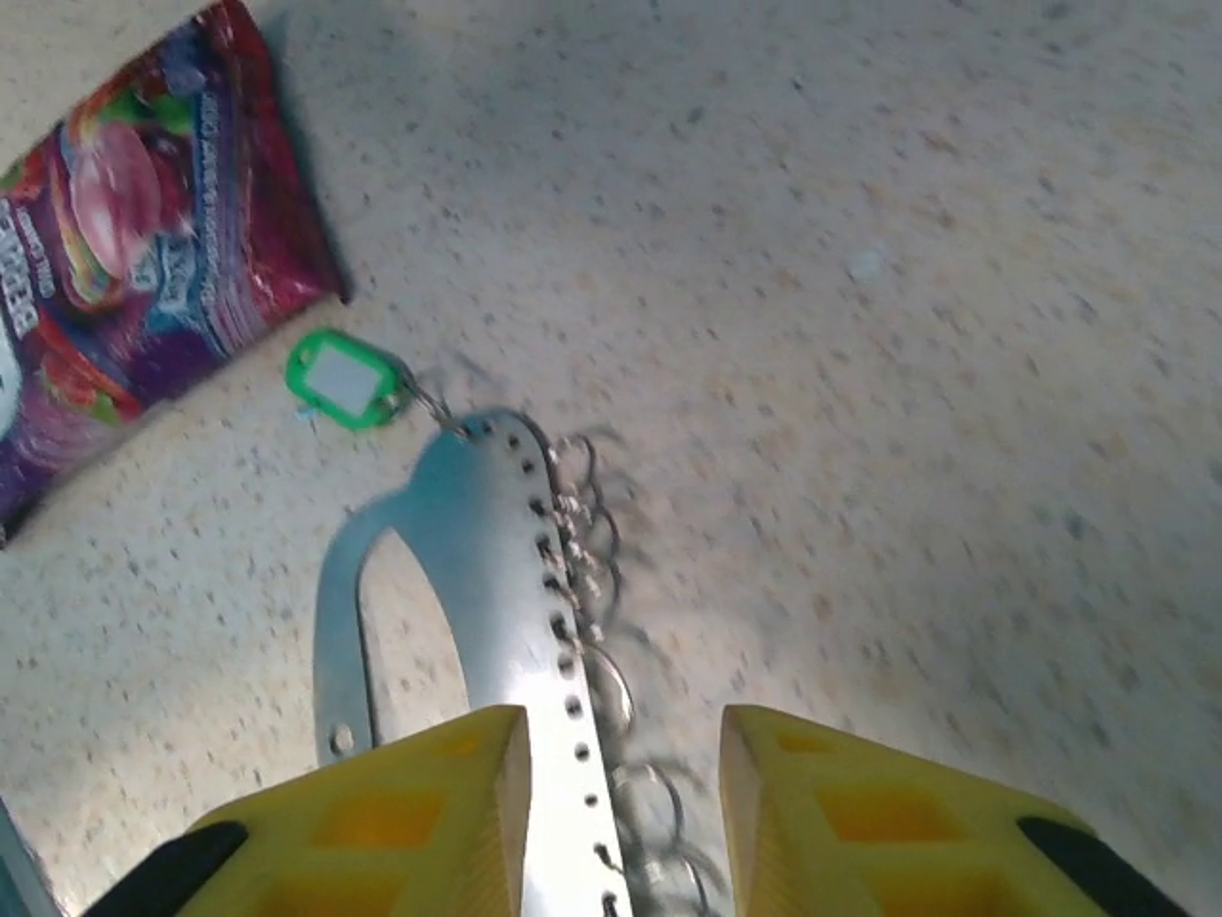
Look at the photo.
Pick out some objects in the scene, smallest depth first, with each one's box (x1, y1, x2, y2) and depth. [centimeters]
1. metal key holder: [288, 331, 708, 917], 19.4 cm
2. gray metal object: [313, 411, 632, 917], 19.8 cm
3. green key tag: [284, 329, 412, 432], 21.6 cm
4. purple snack bag: [0, 0, 342, 544], 23.2 cm

